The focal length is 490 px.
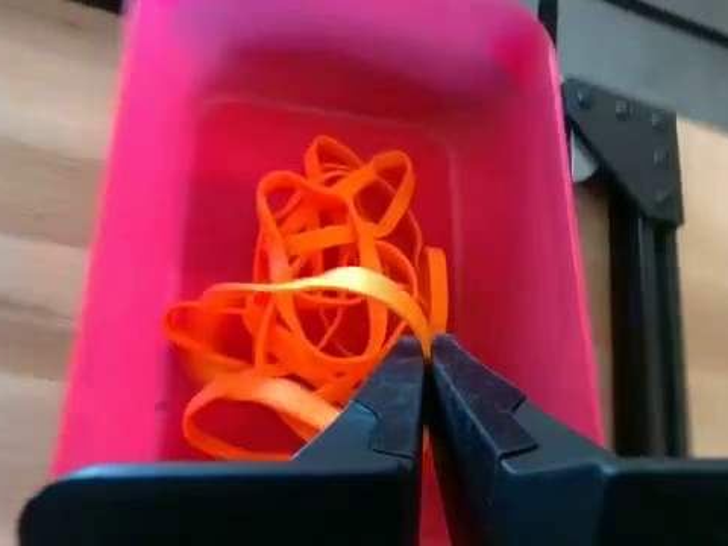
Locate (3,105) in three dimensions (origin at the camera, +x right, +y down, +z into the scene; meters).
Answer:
(-0.127, -0.059, 0.177)

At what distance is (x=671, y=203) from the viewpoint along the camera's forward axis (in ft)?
0.693

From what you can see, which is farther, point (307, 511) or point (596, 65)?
point (596, 65)

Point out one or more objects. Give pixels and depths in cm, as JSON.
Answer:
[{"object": "glossy pink basket", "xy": [495, 197], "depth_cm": 18.5}]

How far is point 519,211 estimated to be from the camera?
0.169 m

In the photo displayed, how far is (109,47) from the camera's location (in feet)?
0.632

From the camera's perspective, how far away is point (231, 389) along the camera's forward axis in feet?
0.506

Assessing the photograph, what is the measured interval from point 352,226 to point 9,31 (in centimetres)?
14.6

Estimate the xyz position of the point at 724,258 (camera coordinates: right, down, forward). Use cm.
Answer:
(18.2, -0.7, 23.9)

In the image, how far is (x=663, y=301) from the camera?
0.661ft

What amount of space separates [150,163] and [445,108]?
0.379 feet

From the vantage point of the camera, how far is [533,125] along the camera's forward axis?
165 millimetres

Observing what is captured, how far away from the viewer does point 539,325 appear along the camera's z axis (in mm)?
153

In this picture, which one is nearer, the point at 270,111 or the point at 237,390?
the point at 237,390

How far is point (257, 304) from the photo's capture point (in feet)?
0.548

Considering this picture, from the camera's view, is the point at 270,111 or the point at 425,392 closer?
the point at 425,392

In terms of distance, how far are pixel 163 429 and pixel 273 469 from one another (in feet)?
0.466

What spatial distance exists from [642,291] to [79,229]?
0.217m
